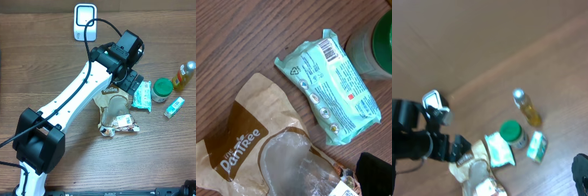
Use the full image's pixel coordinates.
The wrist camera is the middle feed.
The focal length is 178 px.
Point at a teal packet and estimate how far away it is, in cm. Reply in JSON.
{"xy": [330, 86], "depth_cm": 20.1}
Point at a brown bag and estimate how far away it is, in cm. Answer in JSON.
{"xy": [246, 135], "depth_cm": 18.7}
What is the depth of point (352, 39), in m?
0.210
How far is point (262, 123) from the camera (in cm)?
19.3
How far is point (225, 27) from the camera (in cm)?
21.8
